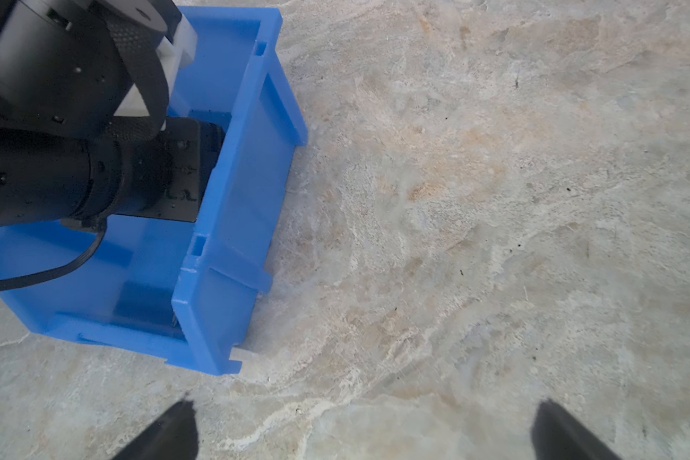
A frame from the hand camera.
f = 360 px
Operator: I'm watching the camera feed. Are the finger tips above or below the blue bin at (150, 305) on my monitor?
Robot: The finger tips appear below the blue bin at (150, 305) in the camera image.
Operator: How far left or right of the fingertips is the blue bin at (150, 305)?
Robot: I'd say 190mm to the left.
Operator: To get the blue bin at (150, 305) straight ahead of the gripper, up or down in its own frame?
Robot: Shift down.
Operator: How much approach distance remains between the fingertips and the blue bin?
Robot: 187mm more.
